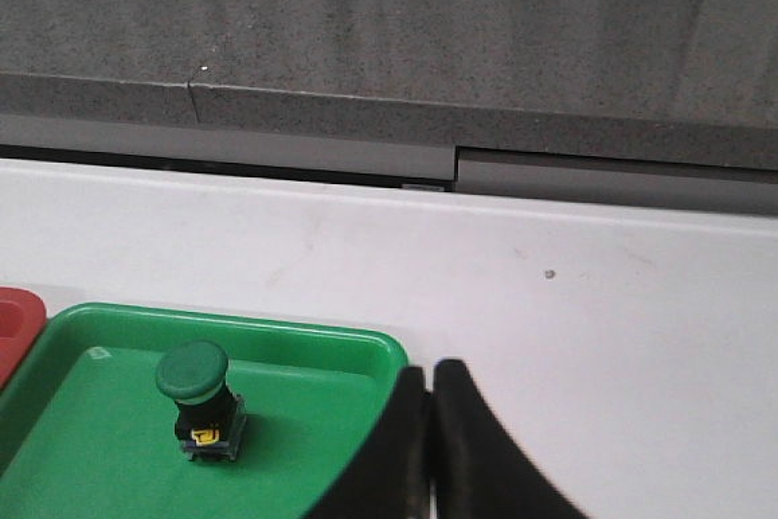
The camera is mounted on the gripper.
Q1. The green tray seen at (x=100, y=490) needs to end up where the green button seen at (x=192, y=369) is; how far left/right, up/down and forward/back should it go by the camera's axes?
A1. right by 2.5 in, up by 3.0 in, back by 1.2 in

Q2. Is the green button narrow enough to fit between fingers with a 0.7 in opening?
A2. no

